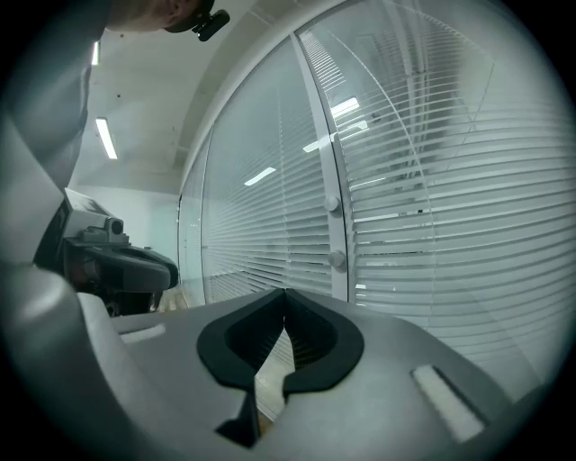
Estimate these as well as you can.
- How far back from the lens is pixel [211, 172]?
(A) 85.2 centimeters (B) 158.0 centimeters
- A
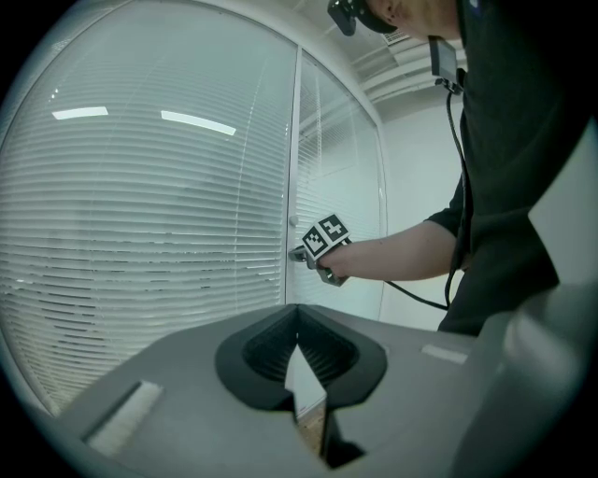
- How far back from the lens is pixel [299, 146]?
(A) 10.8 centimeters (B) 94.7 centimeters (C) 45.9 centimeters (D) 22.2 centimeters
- C
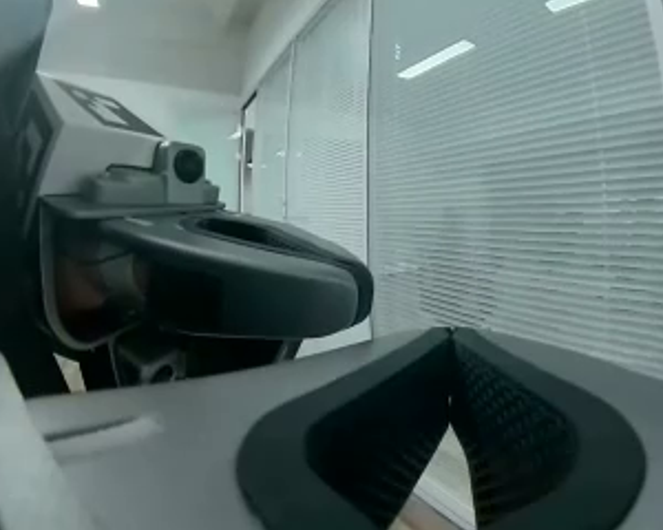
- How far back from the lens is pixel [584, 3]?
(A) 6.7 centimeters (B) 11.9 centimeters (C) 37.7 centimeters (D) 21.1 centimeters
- C
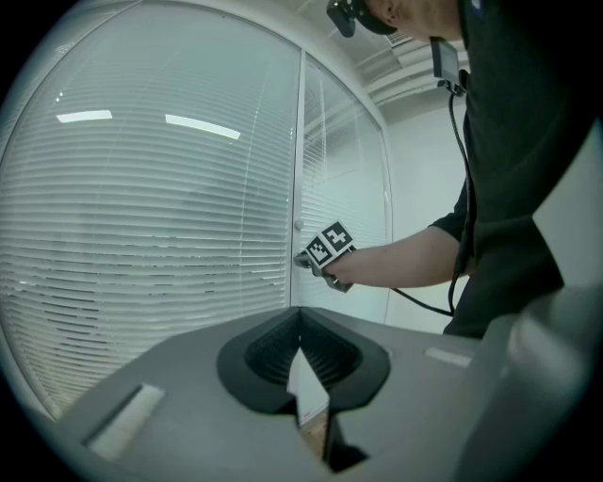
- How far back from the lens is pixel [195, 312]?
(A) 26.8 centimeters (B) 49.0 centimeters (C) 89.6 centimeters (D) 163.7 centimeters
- A
